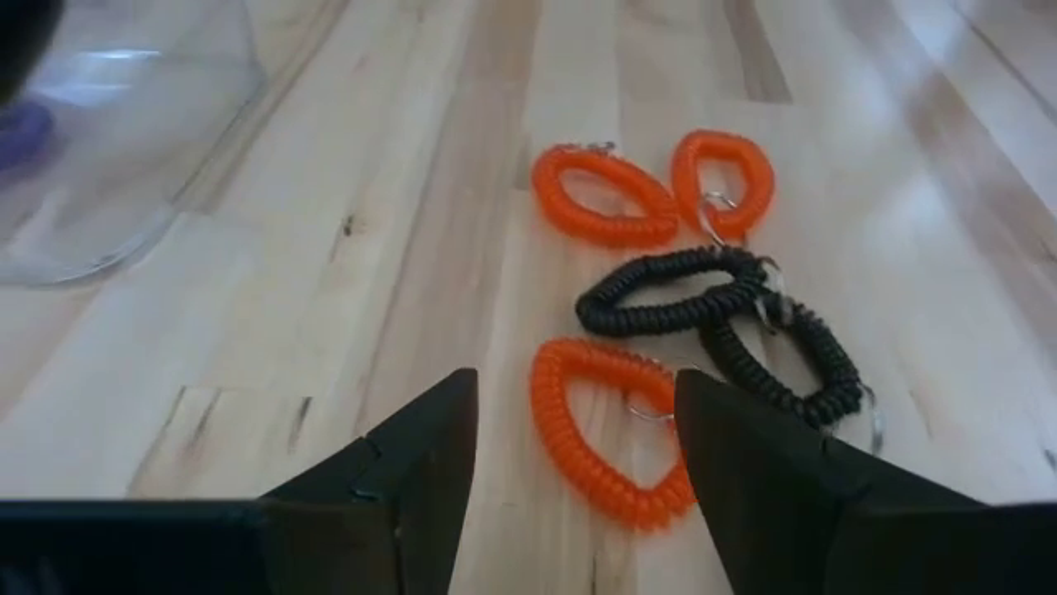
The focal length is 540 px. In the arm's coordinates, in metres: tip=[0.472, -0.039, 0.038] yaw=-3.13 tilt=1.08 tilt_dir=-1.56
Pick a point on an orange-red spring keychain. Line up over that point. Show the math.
Orange-red spring keychain: pixel (644, 506)
Going straight down, the gripper lands at: (571, 481)
Offset right in the picture ~ 0.019 m
Offset up in the picture ~ -0.007 m
Picture right, in the arm's axes = (cos(yaw), sin(yaw)) = (cos(-3.13), sin(-3.13)) = (-1.000, -0.012)
Picture up, in the arm's axes = (-sin(yaw), cos(yaw)) = (0.012, -1.000)
Move = offset right * picture right + offset up * picture up = 0.019 * (-1.000, -0.012) + (-0.007) * (0.012, -1.000) = (-0.019, 0.007) m
Target = tip + move = (0.472, -0.039) + (-0.019, 0.007) = (0.453, -0.032) m
Length of the move = sqrt((-0.019)**2 + 0.007**2) = 0.02025 m
Lined up before the move (within 0.02 m)? 0.02025 >= 0.02, so no
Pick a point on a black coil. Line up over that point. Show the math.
Black coil: pixel (611, 319)
Going straight down, the gripper lands at: (571, 481)
Offset right in the picture ~ 0.015 m
Offset up in the picture ~ 0.050 m
Picture right, in the arm's axes = (cos(yaw), sin(yaw)) = (cos(-3.13), sin(-3.13)) = (-1.000, -0.012)
Picture up, in the arm's axes = (-sin(yaw), cos(yaw)) = (0.012, -1.000)
Move = offset right * picture right + offset up * picture up = 0.015 * (-1.000, -0.012) + 0.050 * (0.012, -1.000) = (-0.014, -0.050) m
Target = tip + move = (0.472, -0.039) + (-0.014, -0.050) = (0.458, -0.089) m
Length of the move = sqrt((-0.014)**2 + (-0.050)**2) = 0.052 m
Lined up before the move (within 0.02 m)? 0.052 >= 0.02, so no
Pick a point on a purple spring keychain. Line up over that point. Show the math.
Purple spring keychain: pixel (27, 123)
Going straight down, the gripper lands at: (571, 481)
Offset right in the picture ~ -0.217 m
Offset up in the picture ~ 0.142 m
Picture right, in the arm's axes = (cos(yaw), sin(yaw)) = (cos(-3.13), sin(-3.13)) = (-1.000, -0.012)
Picture up, in the arm's axes = (-sin(yaw), cos(yaw)) = (0.012, -1.000)
Move = offset right * picture right + offset up * picture up = -0.217 * (-1.000, -0.012) + 0.142 * (0.012, -1.000) = (0.219, -0.139) m
Target = tip + move = (0.472, -0.039) + (0.219, -0.139) = (0.691, -0.178) m
Length of the move = sqrt(0.219**2 + (-0.139)**2) = 0.259 m
Lined up before the move (within 0.02 m)? 0.259 >= 0.02, so no
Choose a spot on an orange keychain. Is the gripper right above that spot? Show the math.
Orange keychain: pixel (618, 232)
Going straight down, the gripper lands at: (571, 481)
Offset right in the picture ~ 0.022 m
Offset up in the picture ~ 0.093 m
Picture right, in the arm's axes = (cos(yaw), sin(yaw)) = (cos(-3.13), sin(-3.13)) = (-1.000, -0.012)
Picture up, in the arm's axes = (-sin(yaw), cos(yaw)) = (0.012, -1.000)
Move = offset right * picture right + offset up * picture up = 0.022 * (-1.000, -0.012) + 0.093 * (0.012, -1.000) = (-0.021, -0.093) m
Target = tip + move = (0.472, -0.039) + (-0.021, -0.093) = (0.451, -0.132) m
Length of the move = sqrt((-0.021)**2 + (-0.093)**2) = 0.095 m
Lined up (within 0.02 m)? 0.095 >= 0.02, so no
